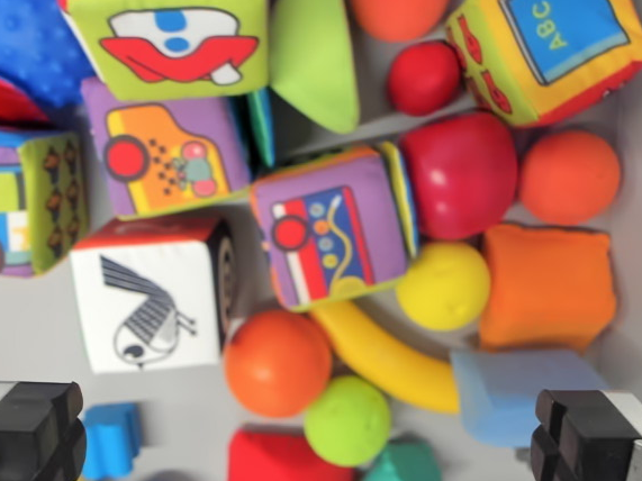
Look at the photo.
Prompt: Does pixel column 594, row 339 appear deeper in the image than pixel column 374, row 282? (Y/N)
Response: Y.

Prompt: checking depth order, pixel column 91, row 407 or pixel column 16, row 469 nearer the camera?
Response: Pixel column 16, row 469.

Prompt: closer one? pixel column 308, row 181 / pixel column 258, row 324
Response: Pixel column 308, row 181.

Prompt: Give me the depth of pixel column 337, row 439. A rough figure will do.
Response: ~383 mm.

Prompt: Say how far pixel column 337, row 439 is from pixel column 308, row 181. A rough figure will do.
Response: ~172 mm.

